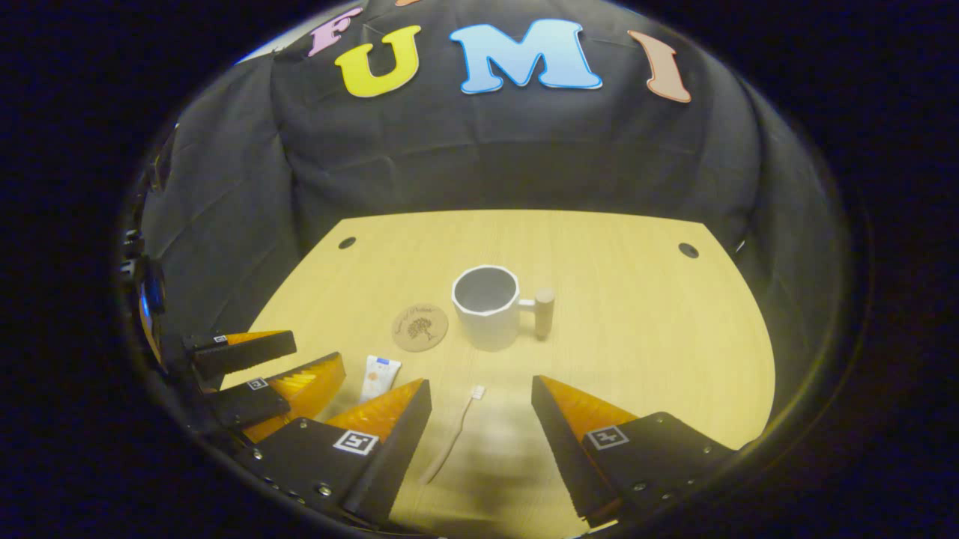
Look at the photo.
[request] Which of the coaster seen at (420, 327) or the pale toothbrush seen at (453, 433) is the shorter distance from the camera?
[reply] pale toothbrush
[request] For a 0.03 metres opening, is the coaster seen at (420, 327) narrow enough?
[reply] No.
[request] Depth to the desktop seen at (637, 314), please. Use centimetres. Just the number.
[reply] 32.4
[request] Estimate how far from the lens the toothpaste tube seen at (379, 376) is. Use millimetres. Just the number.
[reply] 269
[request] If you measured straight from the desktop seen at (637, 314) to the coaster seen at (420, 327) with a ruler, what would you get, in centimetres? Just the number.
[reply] 32.6
